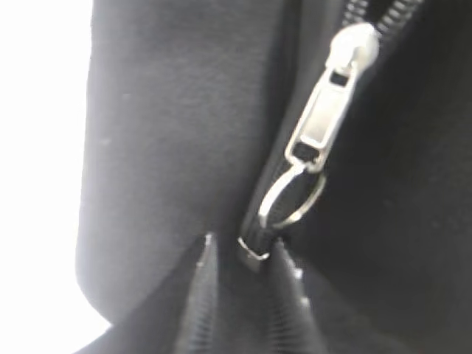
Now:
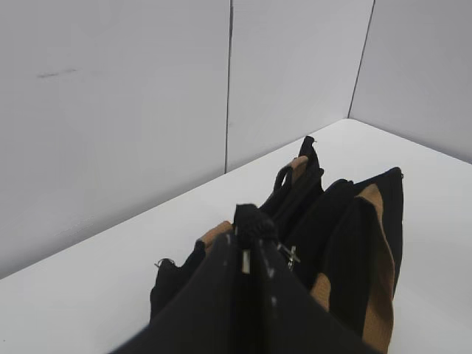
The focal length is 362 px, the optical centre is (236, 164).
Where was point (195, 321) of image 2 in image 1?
on the gripper
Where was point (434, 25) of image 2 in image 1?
out of view
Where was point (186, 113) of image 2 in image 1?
out of view
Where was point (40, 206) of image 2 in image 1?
out of view
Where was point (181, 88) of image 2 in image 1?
out of view
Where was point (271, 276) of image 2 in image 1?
on the gripper
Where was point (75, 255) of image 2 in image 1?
out of view
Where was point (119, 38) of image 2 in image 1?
out of view
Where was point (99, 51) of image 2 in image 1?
out of view
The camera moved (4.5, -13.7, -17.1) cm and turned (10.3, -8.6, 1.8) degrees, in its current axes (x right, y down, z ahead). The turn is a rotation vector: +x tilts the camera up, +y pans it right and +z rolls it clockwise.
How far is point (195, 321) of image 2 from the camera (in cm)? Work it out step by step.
In image 1: it moves with the camera, so can't triangulate
Depth by eye ≈ 7.1 cm
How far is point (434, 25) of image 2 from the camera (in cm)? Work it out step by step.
In image 1: out of view, so can't triangulate
Depth by eye ≈ 74.6 cm
